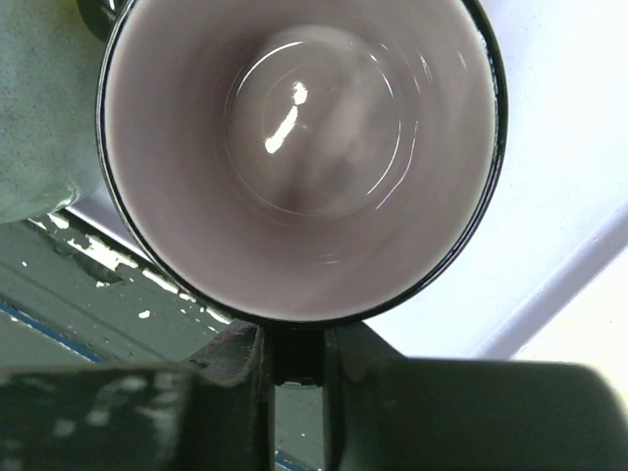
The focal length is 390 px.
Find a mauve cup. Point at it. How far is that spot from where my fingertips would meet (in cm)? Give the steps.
Where the fingertips would meet: at (304, 291), depth ≈ 14.9 cm
Mauve cup: at (301, 152), depth ≈ 14.4 cm
Forward = object depth - fingertip depth = 14.4 - 14.9 = -0.5 cm
Right of the fingertips ≈ -0.1 cm
Down from the fingertips ≈ -5.2 cm
Straight-line distance = √(forward² + right² + down²) = √((-0.5)² + (-0.1)² + (-5.2)²) = 5.2 cm
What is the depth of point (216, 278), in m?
0.097
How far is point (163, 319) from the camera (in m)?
0.198
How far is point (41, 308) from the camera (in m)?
0.198
